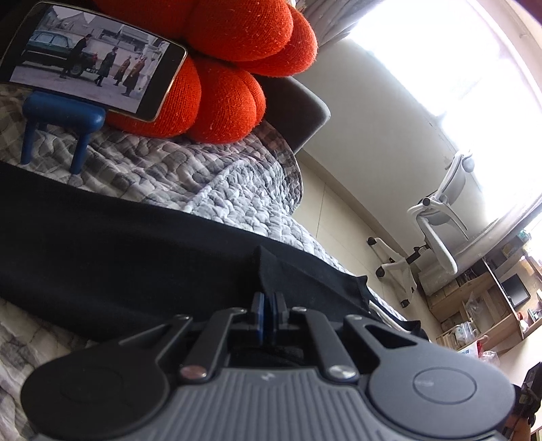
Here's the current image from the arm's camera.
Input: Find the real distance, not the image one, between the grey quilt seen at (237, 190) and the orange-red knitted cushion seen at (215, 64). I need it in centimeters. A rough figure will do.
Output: 18 centimeters
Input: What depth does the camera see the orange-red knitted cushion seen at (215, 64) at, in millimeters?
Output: 272 millimeters
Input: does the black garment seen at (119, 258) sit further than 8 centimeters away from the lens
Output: yes
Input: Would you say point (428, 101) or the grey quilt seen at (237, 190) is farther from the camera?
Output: point (428, 101)
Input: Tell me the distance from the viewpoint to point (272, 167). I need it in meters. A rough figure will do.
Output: 0.42 meters
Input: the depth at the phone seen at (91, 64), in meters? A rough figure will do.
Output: 0.13 meters
